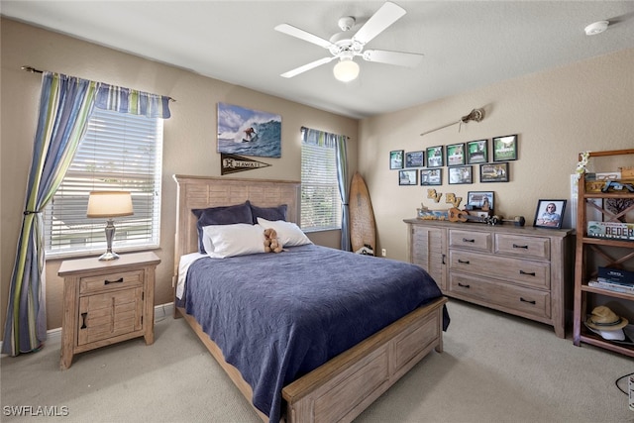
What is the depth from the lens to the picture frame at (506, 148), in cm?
320.9
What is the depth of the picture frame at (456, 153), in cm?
362.5
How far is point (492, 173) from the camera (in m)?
3.305
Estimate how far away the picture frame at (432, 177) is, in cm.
388.5
